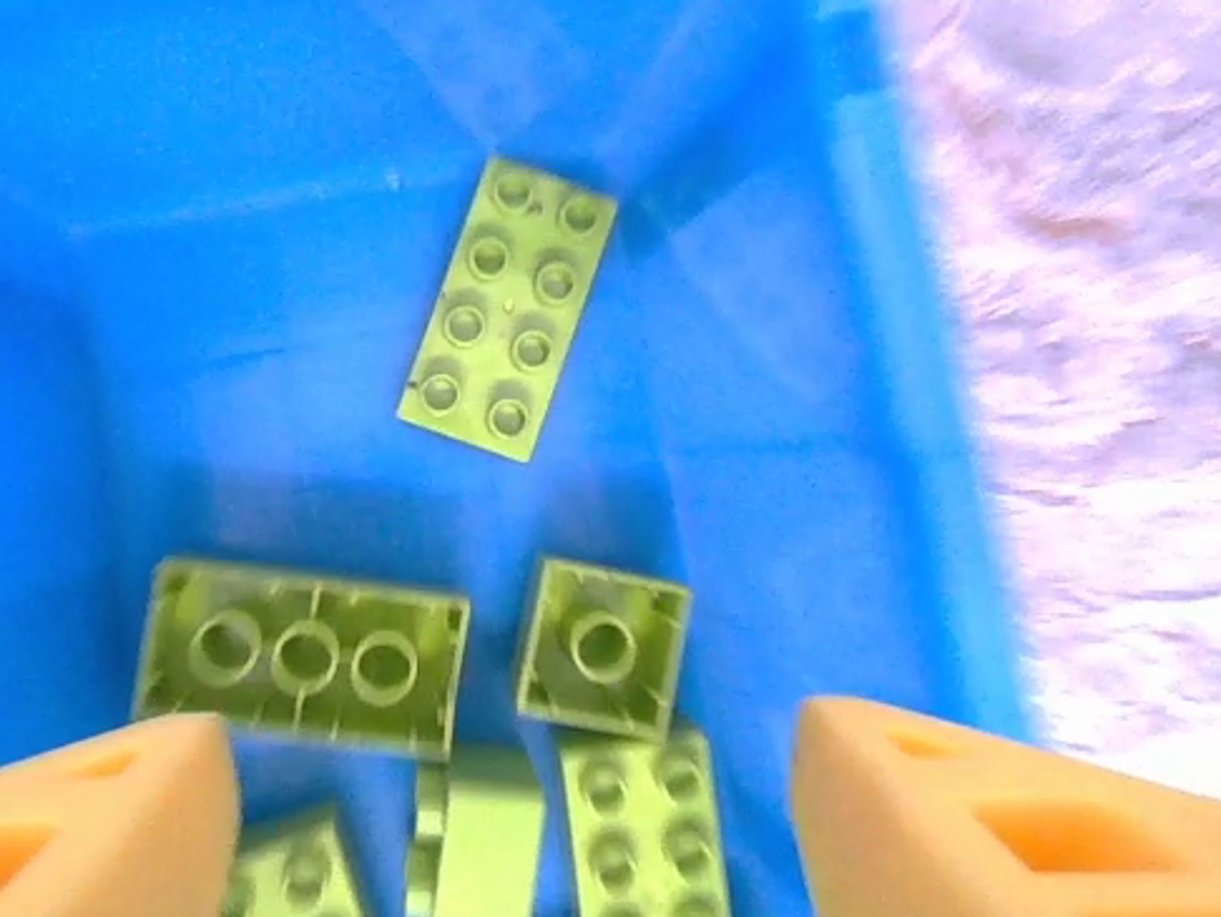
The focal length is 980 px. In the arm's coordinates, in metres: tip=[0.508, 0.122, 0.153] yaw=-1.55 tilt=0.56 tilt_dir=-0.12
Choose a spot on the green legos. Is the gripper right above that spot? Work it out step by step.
Green legos: at (511, 305)
Going straight down, the gripper lands at: (464, 616)
Error right in the picture ~ 0.011 m
Error up in the picture ~ 0.067 m
Picture right, in the arm's axes = (cos(yaw), sin(yaw)) = (cos(-1.55), sin(-1.55)) = (0.021, -1.000)
Picture up, in the arm's axes = (-sin(yaw), cos(yaw)) = (1.000, 0.021)
Move = error right * picture right + error up * picture up = 0.011 * (0.021, -1.000) + 0.067 * (1.000, 0.021) = (0.067, -0.010) m
New position = tip + move = (0.508, 0.122) + (0.067, -0.010) = (0.575, 0.112) m
Length of the move = sqrt(0.067**2 + (-0.010)**2) = 0.068 m
Lined up (within 0.02 m)? 0.068 >= 0.02, so no
